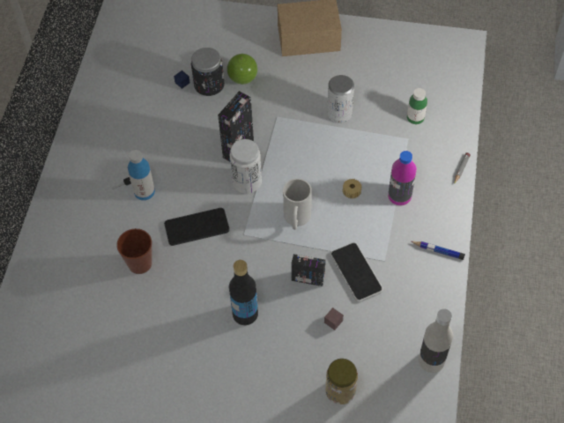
the bottle seen at (140,176) depth ... 2.35 metres
the gear seen at (352,189) depth ... 2.42 metres
sensor-to-box seen at (235,122) distance ... 2.38 metres
distance from the gear seen at (352,189) to the box seen at (235,122) ... 0.33 metres
the spot at (254,380) depth value ... 2.19 metres
